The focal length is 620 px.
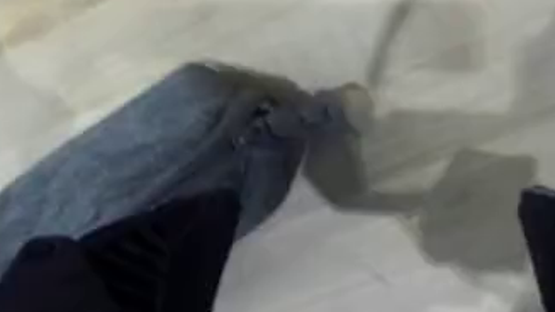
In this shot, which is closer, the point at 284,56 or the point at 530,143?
the point at 530,143

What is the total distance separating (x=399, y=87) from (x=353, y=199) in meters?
0.059

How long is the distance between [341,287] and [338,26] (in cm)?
12.8

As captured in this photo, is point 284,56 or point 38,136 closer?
point 284,56

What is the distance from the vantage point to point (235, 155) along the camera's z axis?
281 mm

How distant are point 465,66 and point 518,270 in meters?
0.098

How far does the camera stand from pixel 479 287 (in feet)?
0.930

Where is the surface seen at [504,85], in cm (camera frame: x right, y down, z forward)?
(10.0, -3.1, 26.3)

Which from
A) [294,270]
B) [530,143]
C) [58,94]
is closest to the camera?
[530,143]

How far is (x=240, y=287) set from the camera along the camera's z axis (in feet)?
1.083

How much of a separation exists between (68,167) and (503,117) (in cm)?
20.2

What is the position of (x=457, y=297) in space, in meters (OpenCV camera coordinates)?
(0.086, 0.068, 0.288)

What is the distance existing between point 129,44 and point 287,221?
0.390 ft

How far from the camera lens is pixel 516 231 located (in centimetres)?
27.2

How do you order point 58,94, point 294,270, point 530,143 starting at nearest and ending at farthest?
point 530,143
point 294,270
point 58,94

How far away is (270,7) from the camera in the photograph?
0.297 metres

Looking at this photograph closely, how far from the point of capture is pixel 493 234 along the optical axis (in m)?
0.276

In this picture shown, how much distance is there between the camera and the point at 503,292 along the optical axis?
0.918 feet

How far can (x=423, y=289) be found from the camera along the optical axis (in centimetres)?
29.4

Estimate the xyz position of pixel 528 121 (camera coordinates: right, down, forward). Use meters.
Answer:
(0.111, -0.016, 0.262)

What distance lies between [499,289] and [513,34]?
4.65 inches

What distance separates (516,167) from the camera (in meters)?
0.267
